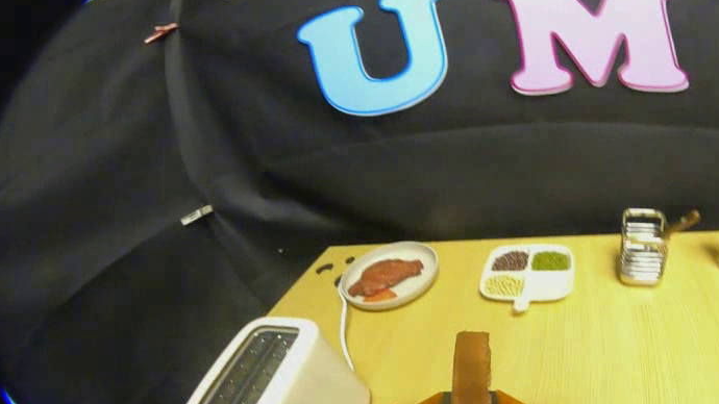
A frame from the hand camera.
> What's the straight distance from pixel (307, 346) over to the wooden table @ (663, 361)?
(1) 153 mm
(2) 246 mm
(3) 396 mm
3
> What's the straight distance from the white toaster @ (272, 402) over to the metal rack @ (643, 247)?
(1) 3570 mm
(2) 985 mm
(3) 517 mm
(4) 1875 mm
3
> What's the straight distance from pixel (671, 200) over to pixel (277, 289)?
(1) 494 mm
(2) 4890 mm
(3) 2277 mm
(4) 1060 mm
4
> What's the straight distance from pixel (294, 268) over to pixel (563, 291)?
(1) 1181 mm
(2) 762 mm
2
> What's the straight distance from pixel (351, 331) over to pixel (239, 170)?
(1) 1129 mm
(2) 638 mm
2
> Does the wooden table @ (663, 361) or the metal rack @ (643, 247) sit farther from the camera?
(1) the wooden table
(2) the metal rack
2
